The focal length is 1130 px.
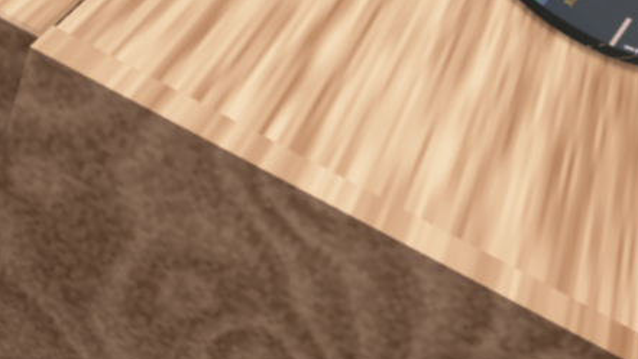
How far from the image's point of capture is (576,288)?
0.238 m

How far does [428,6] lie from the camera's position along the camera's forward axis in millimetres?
308

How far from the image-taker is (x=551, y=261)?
24.2 centimetres

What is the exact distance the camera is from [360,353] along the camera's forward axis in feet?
0.801

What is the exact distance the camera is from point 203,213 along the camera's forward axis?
236 mm

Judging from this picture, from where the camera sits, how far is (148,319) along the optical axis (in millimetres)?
256
